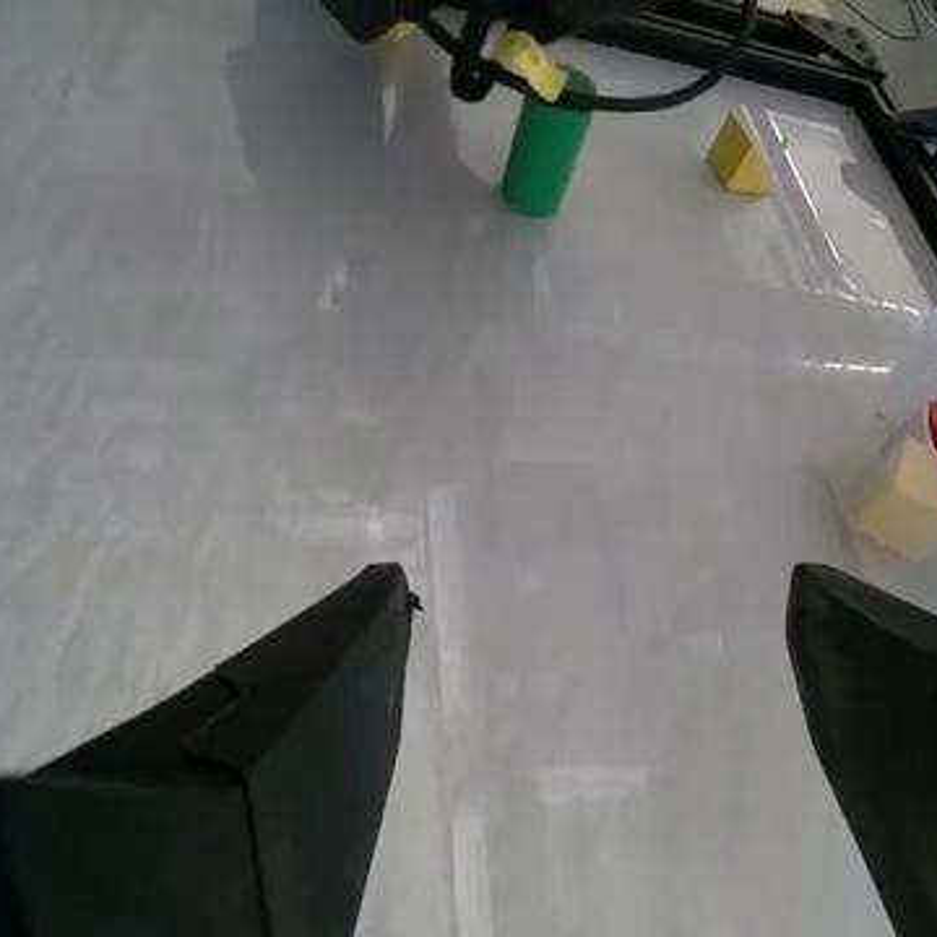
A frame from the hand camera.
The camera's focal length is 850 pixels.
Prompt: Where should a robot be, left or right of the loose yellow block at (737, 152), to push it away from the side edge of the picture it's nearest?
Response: right

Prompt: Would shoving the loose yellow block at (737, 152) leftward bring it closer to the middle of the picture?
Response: yes

